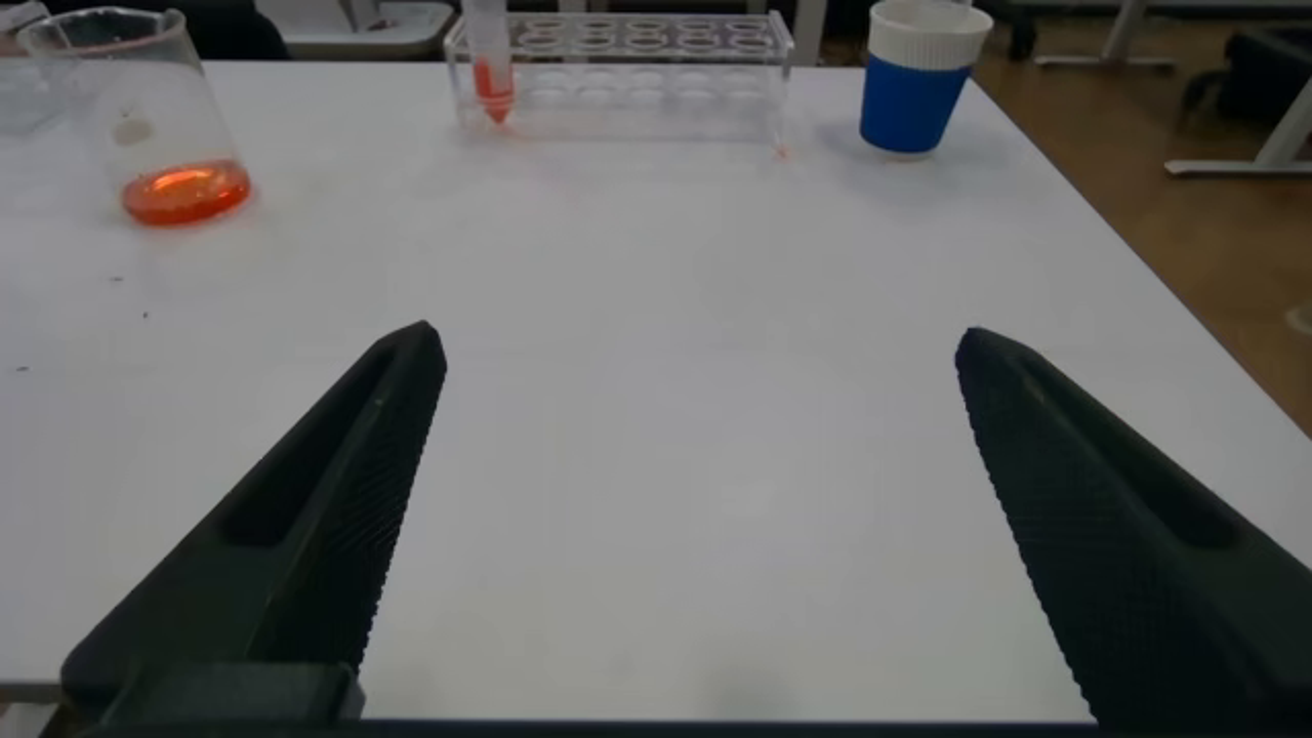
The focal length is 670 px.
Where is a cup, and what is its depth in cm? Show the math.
Pixel: (927, 31)
Endpoints: (866, 73), (964, 82)
Apparent size = √((964 - 866)² + (82 - 73)²) = 98 px
True size ≈ 6.4 cm
Depth = focal length × true size / apparent size = 670 × 6.4 / 98 = 43.8 cm
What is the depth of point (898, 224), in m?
0.425
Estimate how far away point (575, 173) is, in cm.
47.0
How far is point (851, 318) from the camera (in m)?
0.359
